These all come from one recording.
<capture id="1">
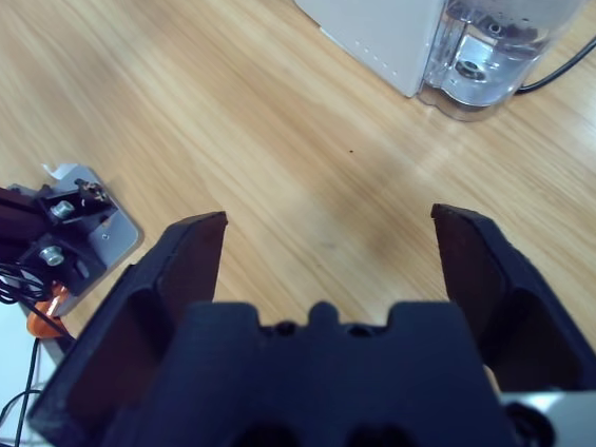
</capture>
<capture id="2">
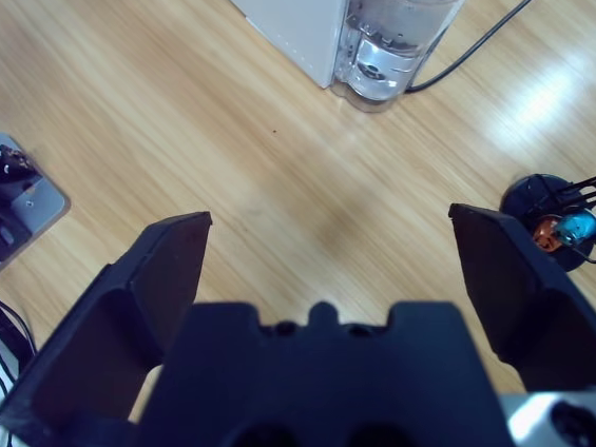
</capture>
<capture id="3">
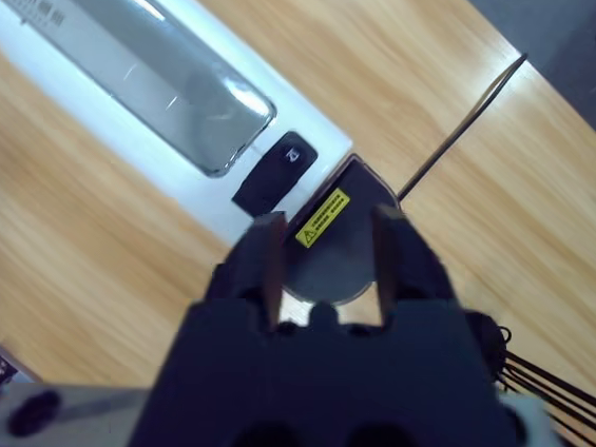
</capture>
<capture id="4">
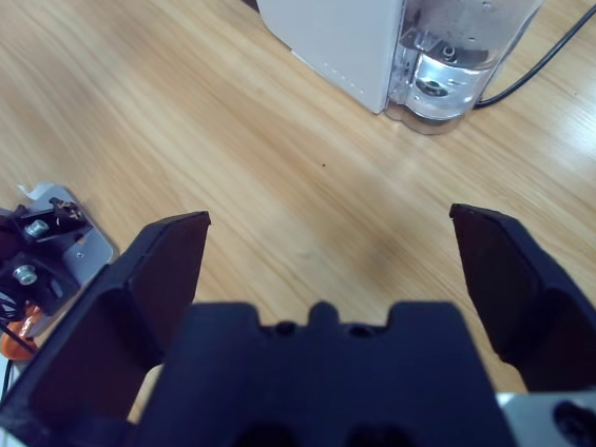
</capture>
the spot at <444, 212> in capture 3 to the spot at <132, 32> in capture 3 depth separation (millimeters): 230
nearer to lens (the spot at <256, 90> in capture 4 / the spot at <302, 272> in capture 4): spot at <302, 272> in capture 4
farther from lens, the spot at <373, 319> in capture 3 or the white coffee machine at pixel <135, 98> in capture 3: spot at <373, 319> in capture 3
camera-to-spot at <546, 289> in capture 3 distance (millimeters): 397
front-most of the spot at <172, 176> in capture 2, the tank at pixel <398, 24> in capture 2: tank at pixel <398, 24> in capture 2
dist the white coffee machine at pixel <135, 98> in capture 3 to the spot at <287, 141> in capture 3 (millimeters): 77
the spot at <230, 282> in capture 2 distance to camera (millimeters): 309
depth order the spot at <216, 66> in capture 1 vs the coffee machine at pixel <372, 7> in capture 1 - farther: spot at <216, 66> in capture 1
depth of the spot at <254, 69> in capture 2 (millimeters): 356
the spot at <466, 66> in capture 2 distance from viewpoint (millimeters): 366
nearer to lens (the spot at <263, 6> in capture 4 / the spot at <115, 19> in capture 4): spot at <263, 6> in capture 4
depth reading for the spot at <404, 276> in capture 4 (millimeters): 264
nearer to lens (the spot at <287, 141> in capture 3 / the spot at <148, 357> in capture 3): spot at <287, 141> in capture 3
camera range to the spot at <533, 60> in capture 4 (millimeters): 304
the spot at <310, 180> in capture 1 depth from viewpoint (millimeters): 292
